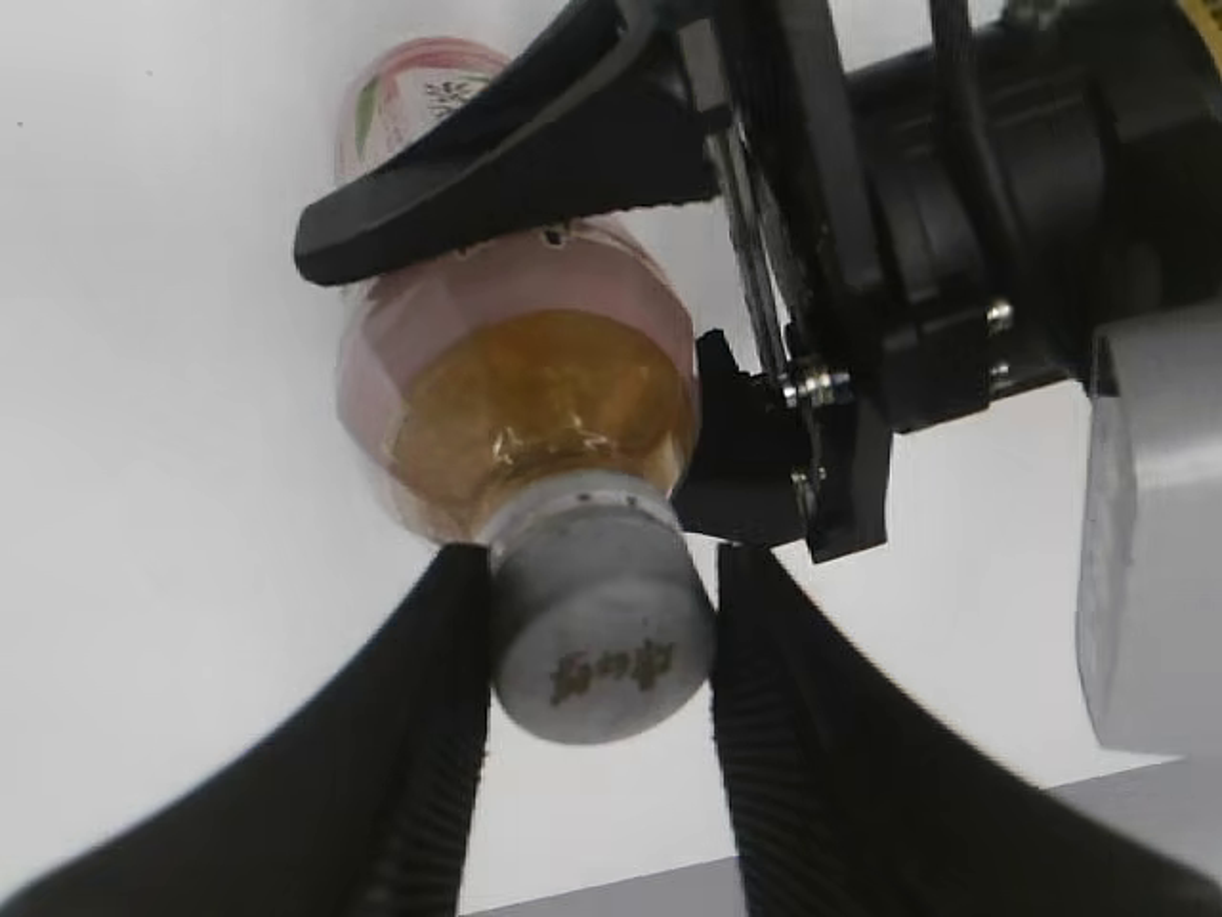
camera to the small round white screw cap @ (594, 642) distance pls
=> approximately 109mm
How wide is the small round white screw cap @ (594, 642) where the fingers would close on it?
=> approximately 26mm
